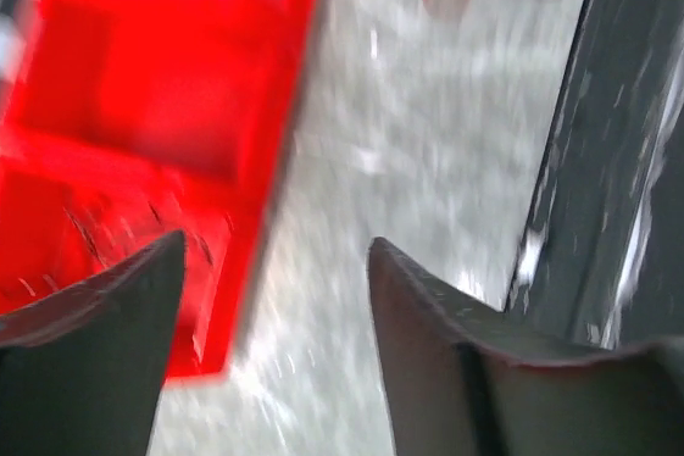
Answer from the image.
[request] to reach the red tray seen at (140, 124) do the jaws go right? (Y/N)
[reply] N
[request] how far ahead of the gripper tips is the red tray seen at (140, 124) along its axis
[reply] ~19.6 centimeters
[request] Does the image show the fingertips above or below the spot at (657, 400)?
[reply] above
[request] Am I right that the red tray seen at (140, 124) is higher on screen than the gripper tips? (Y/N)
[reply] Y
